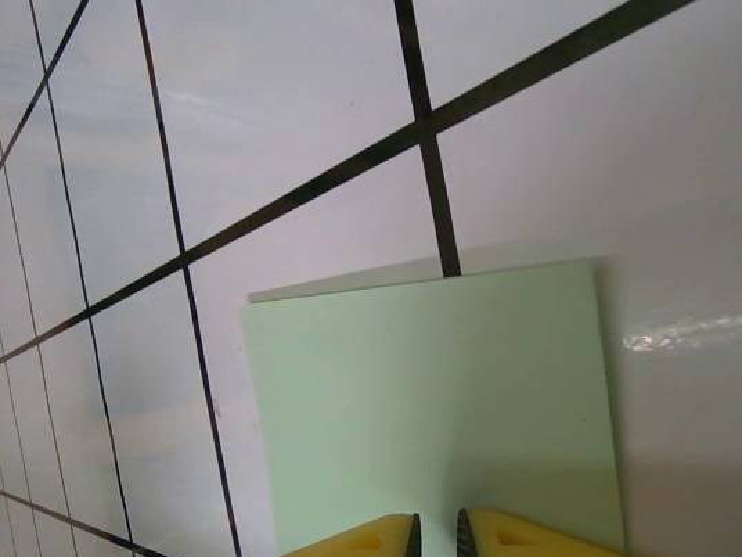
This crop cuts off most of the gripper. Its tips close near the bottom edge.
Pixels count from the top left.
Viewed through the wrist-mounted camera, the pale green paper at column 428, row 398 is displaced vertically from the gripper's boresight by 0.7 inches up.
Moving straight along its axis, the tool tip reaches the level of the pale green paper at column 428, row 398 after 0.6 inches.
